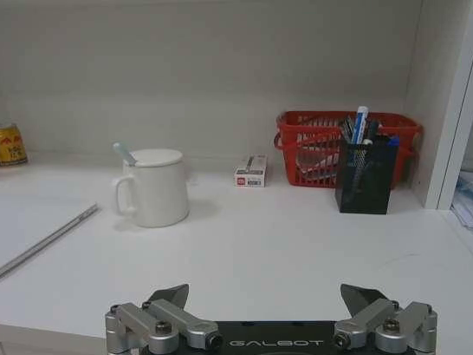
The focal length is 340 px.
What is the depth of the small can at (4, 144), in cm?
72.9
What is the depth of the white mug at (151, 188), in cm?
50.8
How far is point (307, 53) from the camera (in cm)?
69.8
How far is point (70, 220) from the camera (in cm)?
49.3
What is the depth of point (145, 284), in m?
0.375
